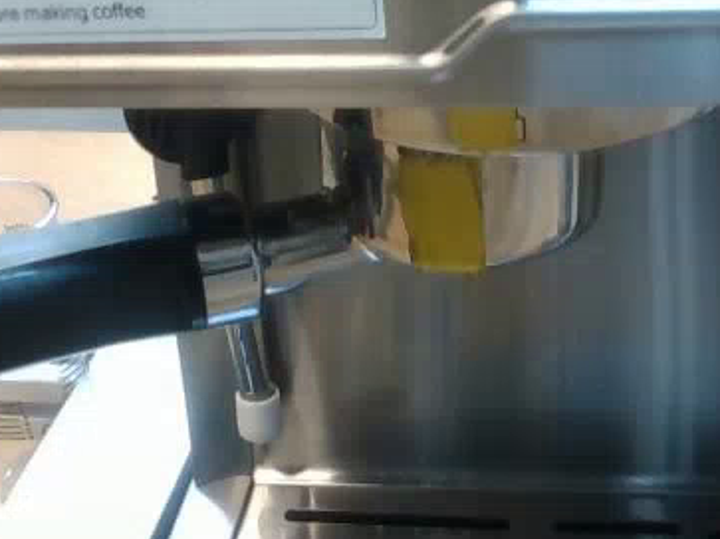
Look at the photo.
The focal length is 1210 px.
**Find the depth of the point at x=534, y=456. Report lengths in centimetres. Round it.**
Roughly 36 cm from the viewpoint.

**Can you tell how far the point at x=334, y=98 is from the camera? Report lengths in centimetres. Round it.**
Around 19 cm.

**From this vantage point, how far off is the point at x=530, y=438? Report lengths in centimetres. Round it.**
Looks like 36 cm.

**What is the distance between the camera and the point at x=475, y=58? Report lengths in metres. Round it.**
0.18 m.

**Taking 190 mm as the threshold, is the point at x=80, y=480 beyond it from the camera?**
yes

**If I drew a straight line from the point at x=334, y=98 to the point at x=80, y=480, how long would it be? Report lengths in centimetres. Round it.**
About 24 cm.

